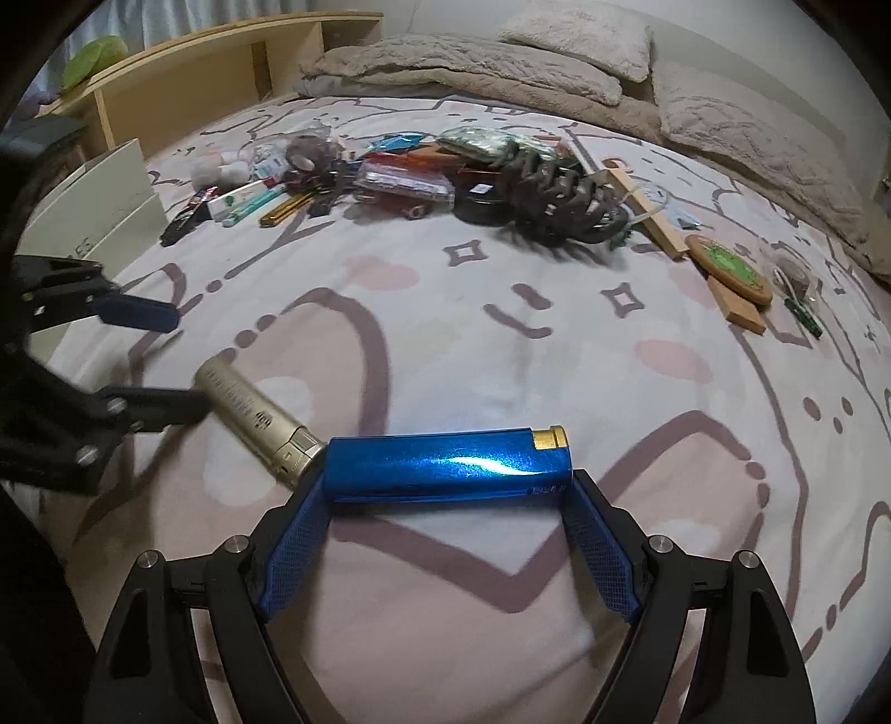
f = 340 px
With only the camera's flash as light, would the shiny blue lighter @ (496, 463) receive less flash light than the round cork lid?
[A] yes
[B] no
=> B
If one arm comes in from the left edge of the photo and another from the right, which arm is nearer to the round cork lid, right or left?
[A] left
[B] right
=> B
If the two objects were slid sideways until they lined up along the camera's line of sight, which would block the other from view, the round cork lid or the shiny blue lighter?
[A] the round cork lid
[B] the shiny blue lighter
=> B
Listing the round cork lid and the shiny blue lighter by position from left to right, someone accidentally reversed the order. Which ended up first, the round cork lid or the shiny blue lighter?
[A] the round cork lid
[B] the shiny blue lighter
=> A
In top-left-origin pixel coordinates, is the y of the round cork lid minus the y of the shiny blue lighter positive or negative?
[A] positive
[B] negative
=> B
